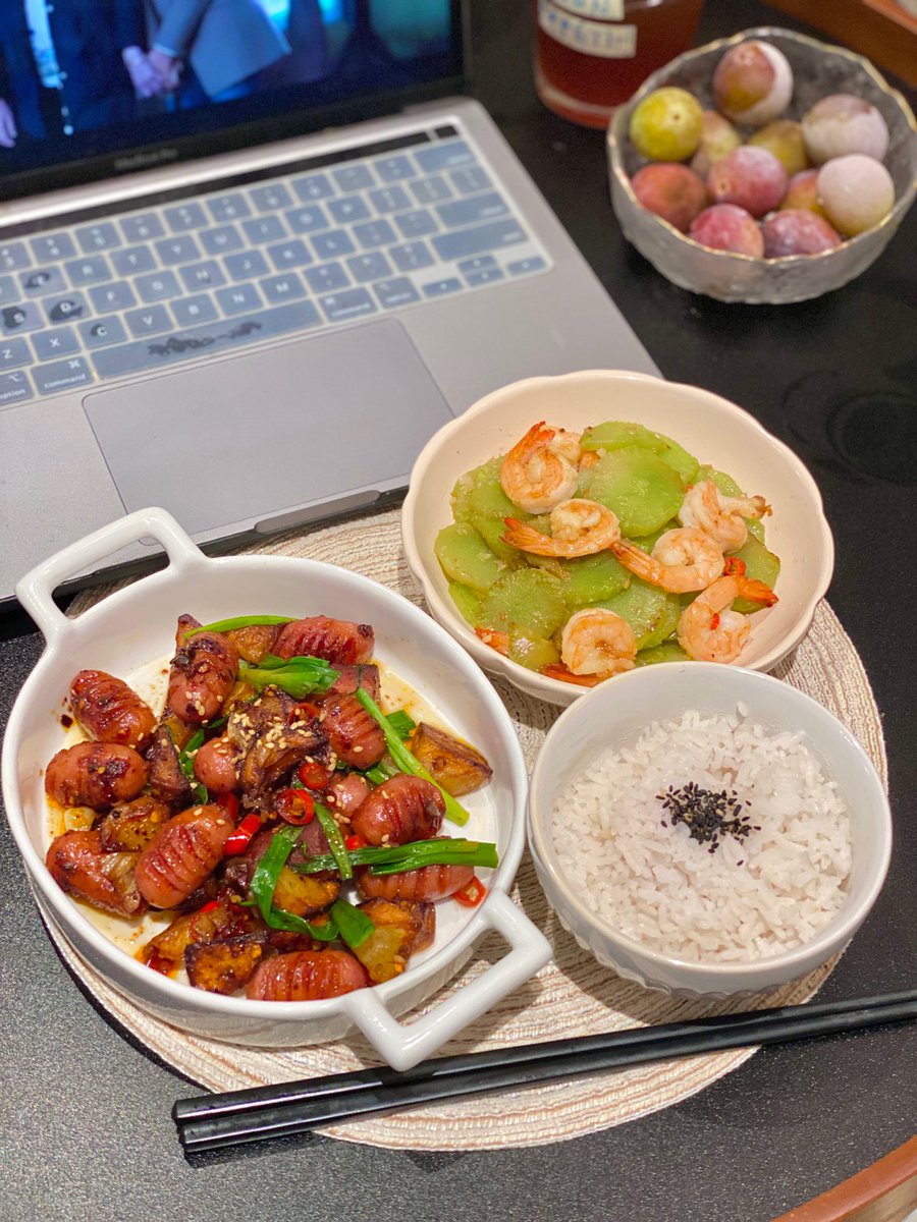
The white ceramic bowl at column 658, row 413 lies at roughly 68.6 centimetres from the camera.
The sausage and potato dish at column 264, row 813 and the bowl of white rice at column 707, row 827 sit about 14.3 centimetres from each other.
Between the bowl of white rice at column 707, row 827 and the keyboard key at column 206, row 340, the one more in the foreground is the bowl of white rice.
The range from the camera to the sausage and potato dish is 58.1 centimetres.
The depth at pixel column 166, row 213 is 75.0 centimetres.
As for pixel column 307, row 155 and the woven placemat, the farther away is pixel column 307, row 155.
Measured from the camera, the cooked shrimp at column 568, row 531 is 62.7 centimetres away.
The actual distance between pixel column 307, row 155 and the white ceramic bowl at column 658, row 413 is close to 20.6 centimetres.
